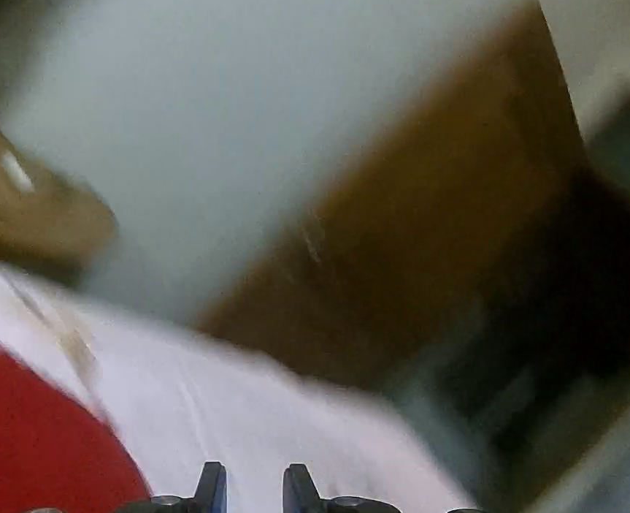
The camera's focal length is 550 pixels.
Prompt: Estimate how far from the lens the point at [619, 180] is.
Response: 1.98 m

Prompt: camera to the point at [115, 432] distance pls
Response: 0.31 m

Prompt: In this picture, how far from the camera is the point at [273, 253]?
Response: 1.45 m

